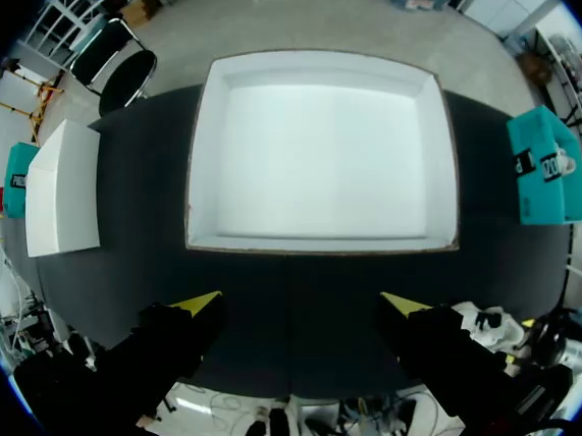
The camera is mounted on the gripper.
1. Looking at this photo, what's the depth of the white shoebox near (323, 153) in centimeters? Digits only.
34.4
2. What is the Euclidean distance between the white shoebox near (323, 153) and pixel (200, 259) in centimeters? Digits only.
28.3
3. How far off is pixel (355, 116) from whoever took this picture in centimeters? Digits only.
34.0
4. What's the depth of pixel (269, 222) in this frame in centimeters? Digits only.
34.8
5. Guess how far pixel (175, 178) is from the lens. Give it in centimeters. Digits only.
36.1
